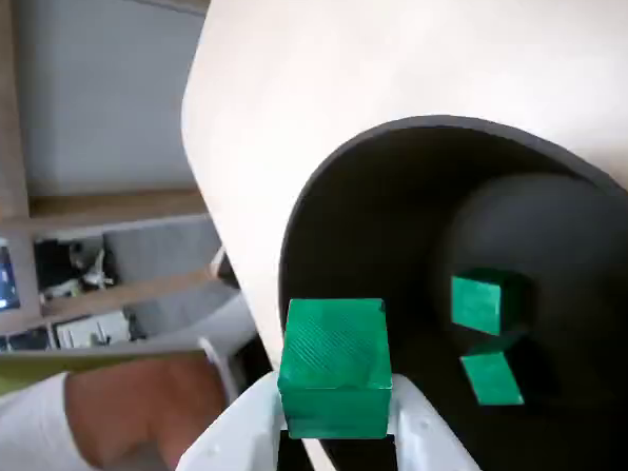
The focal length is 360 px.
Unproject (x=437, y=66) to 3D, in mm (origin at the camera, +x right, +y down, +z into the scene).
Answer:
(63, -86, 197)

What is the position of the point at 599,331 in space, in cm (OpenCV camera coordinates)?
(11.6, 3.9, 15.4)

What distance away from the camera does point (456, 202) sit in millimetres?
181

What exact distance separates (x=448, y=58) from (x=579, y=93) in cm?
6.2

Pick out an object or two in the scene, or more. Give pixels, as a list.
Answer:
- green block (335, 370)

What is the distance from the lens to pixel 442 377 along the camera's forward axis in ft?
0.62

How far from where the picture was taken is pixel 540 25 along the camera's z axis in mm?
165

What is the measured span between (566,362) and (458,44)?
155 millimetres

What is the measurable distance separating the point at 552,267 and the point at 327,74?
17.3cm

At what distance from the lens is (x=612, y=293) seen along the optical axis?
5.88 inches

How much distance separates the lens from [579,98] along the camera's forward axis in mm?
158

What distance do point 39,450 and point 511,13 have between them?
421 millimetres

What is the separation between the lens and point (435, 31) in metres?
0.20

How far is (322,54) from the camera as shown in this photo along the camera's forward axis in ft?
0.81

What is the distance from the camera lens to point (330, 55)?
24.4cm
